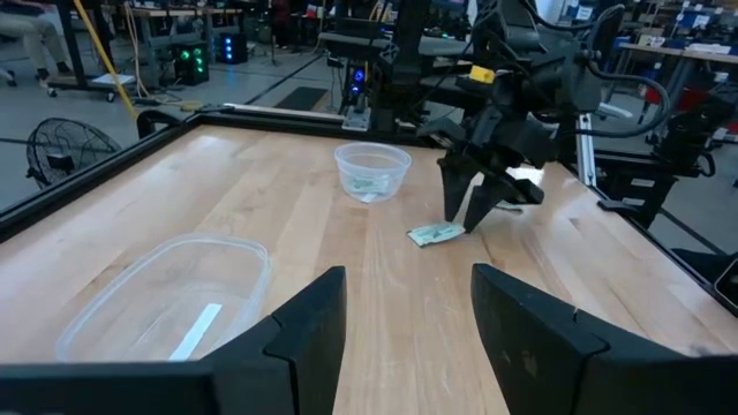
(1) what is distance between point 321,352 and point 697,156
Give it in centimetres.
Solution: Best guess: 93.3 centimetres.
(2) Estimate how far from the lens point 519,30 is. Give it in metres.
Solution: Depth: 0.462 metres.
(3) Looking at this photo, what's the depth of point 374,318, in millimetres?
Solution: I'd say 322 millimetres.
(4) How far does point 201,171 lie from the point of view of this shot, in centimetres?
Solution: Estimated at 55.3 centimetres.
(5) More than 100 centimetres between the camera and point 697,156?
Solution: No.
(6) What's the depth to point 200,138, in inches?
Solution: Maybe 26.4 inches.
